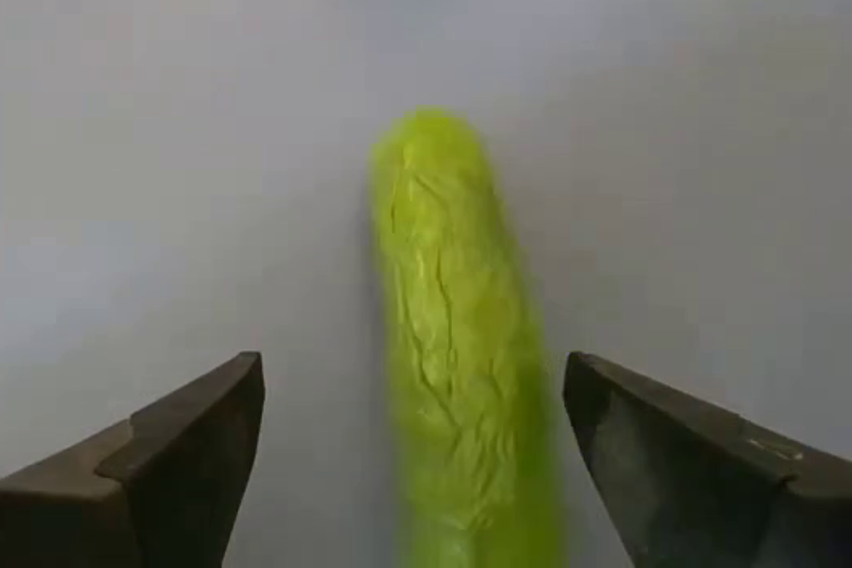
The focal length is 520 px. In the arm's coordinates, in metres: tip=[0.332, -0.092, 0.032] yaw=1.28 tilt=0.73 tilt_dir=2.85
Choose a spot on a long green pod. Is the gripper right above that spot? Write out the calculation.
Long green pod: at (462, 343)
Where the gripper would land: (414, 383)
Offset right in the image ≈ 0.011 m
Offset up in the image ≈ 0.009 m
Image right, in the arm's axes = (cos(yaw), sin(yaw)) = (cos(1.28), sin(1.28)) = (0.287, 0.958)
Image up, in the arm's axes = (-sin(yaw), cos(yaw)) = (-0.958, 0.287)
Move = offset right × image right + offset up × image up = 0.011 × (0.287, 0.958) + 0.009 × (-0.958, 0.287) = (-0.005, 0.013) m
New position = tip + move = (0.332, -0.092) + (-0.005, 0.013) = (0.327, -0.079) m
Length of the move = √((-0.005)² + 0.013²) = 0.014 m
Lined up (within 0.02 m)? 0.014 < 0.02, so yes
